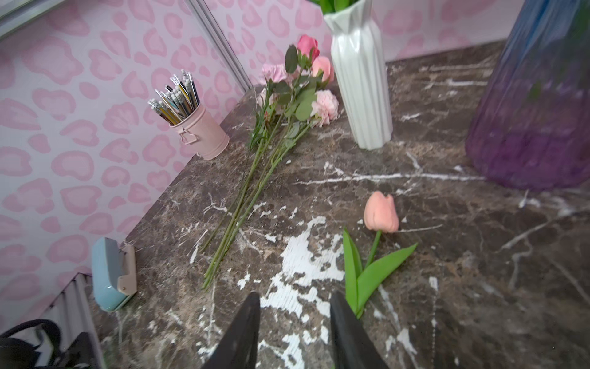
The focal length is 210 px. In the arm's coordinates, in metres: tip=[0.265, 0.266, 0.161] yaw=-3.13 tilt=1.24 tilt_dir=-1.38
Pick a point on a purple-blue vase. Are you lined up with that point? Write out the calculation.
Purple-blue vase: at (527, 145)
Spot straight below the gripper: (365, 345)
Error right in the picture ≈ 0.177 m
Error up in the picture ≈ 0.120 m
Picture right, in the arm's axes = (cos(yaw), sin(yaw)) = (cos(-3.13), sin(-3.13)) = (-1.000, -0.012)
Picture up, in the arm's axes = (-sin(yaw), cos(yaw)) = (0.012, -1.000)
Move = error right · picture right + error up · picture up = 0.177 · (-1.000, -0.012) + 0.120 · (0.012, -1.000) = (-0.176, -0.122) m
Goal = tip + move = (0.265, 0.266) + (-0.176, -0.122) = (0.089, 0.144) m
Distance to move = √((-0.176)² + (-0.122)²) = 0.214 m
Lined up (within 0.02 m)? 0.214 ≥ 0.02, so no
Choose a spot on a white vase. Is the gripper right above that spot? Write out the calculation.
White vase: at (357, 45)
Spot straight below the gripper: (365, 345)
Error right in the picture ≈ 0.075 m (as if seen from straight overhead; perspective puts the point's pixel left of the landing spot)
Error up in the picture ≈ 0.233 m
Picture right, in the arm's axes = (cos(yaw), sin(yaw)) = (cos(-3.13), sin(-3.13)) = (-1.000, -0.012)
Picture up, in the arm's axes = (-sin(yaw), cos(yaw)) = (0.012, -1.000)
Move = error right · picture right + error up · picture up = 0.075 · (-1.000, -0.012) + 0.233 · (0.012, -1.000) = (-0.072, -0.234) m
Goal = tip + move = (0.265, 0.266) + (-0.072, -0.234) = (0.193, 0.032) m
Distance to move = √((-0.072)² + (-0.234)²) = 0.245 m
Lined up (within 0.02 m)? 0.245 ≥ 0.02, so no
